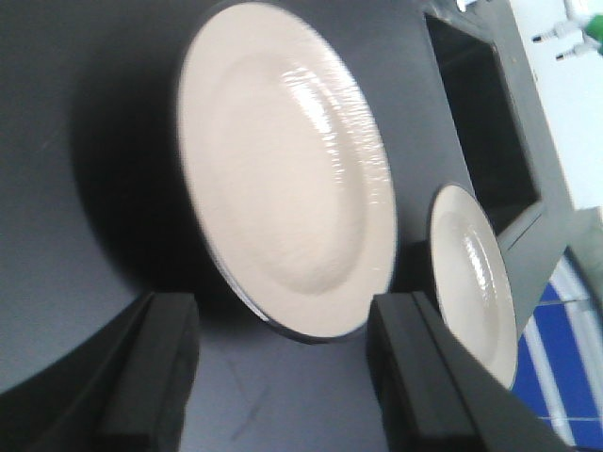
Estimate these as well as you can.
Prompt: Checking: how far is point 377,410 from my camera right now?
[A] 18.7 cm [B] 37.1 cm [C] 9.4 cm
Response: B

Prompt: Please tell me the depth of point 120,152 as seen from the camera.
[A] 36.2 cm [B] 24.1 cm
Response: B

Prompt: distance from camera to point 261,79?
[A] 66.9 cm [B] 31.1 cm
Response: B

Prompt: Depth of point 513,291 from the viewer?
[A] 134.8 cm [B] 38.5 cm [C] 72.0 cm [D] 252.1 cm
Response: C

